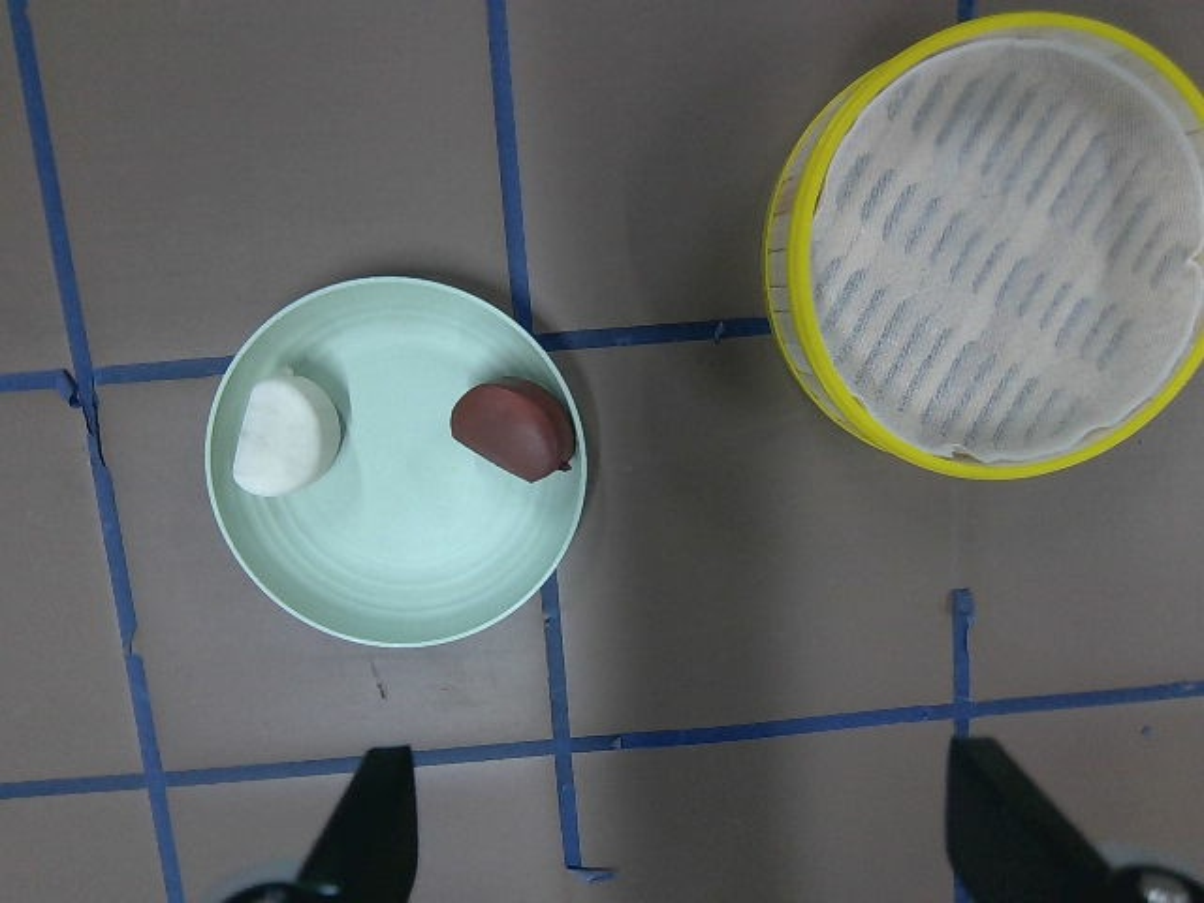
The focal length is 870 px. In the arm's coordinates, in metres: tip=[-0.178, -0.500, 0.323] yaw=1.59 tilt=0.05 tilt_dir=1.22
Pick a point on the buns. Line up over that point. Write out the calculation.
Buns: at (512, 426)
Where the gripper would land: (608, 480)
Error right in the image ≈ -0.049 m
Error up in the image ≈ 0.036 m
Image right, in the arm's axes = (cos(yaw), sin(yaw)) = (cos(1.59), sin(1.59)) = (-0.019, 1.000)
Image up, in the arm's axes = (-sin(yaw), cos(yaw)) = (-1.000, -0.019)
Move = error right × image right + error up × image up = -0.049 × (-0.019, 1.000) + 0.036 × (-1.000, -0.019) = (-0.035, -0.050) m
New position = tip + move = (-0.178, -0.500) + (-0.035, -0.050) = (-0.213, -0.550) m
Length of the move = √((-0.035)² + (-0.050)²) = 0.061 m
Lined up before the move (within 0.02 m)? 0.061 ≥ 0.02, so no
